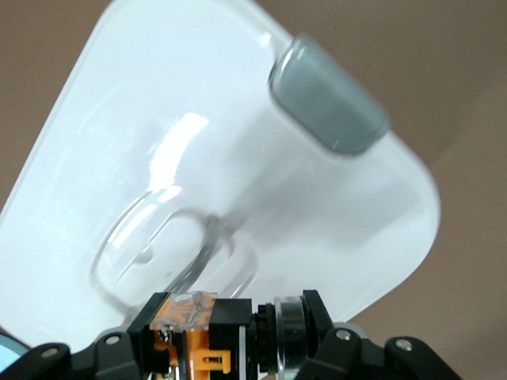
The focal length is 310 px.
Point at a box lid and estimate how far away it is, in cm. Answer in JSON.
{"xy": [199, 158], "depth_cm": 17.9}
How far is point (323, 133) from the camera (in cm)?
16.0
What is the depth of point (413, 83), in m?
0.28
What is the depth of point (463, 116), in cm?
29.1
